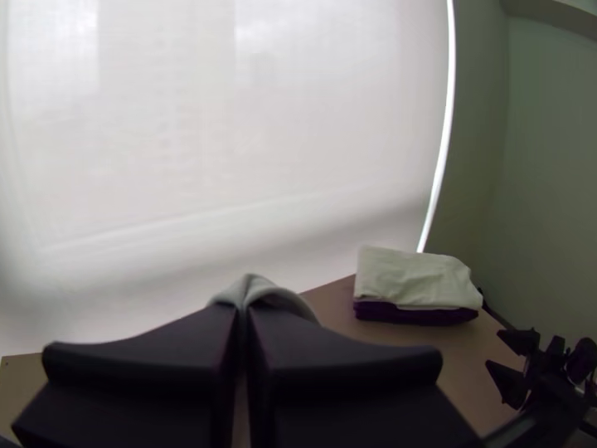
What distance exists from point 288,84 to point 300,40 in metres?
0.104

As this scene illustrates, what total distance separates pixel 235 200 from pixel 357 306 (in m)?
0.363

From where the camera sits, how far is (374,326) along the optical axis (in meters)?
0.623

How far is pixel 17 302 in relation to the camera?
0.361 meters

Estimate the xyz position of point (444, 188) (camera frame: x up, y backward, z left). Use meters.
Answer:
(0.141, -1.051, -0.602)

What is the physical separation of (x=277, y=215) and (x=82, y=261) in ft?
1.430

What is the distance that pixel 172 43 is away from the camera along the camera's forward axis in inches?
14.89

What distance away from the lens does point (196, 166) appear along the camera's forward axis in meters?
0.499

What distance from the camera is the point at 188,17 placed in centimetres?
37.1

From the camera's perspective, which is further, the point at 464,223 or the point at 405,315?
the point at 464,223

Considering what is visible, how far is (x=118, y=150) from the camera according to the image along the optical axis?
0.402m

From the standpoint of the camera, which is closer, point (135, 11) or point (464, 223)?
point (135, 11)

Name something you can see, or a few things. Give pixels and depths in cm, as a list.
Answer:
- shirt [259, 289]: 10.6 cm

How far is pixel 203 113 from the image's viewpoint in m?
0.466

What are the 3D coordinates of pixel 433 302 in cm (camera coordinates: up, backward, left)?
(-17.1, -58.4, -31.4)

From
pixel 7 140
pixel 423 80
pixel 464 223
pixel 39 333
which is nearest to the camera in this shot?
pixel 7 140

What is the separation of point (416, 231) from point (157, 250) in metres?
0.965

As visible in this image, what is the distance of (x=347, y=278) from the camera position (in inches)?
30.79
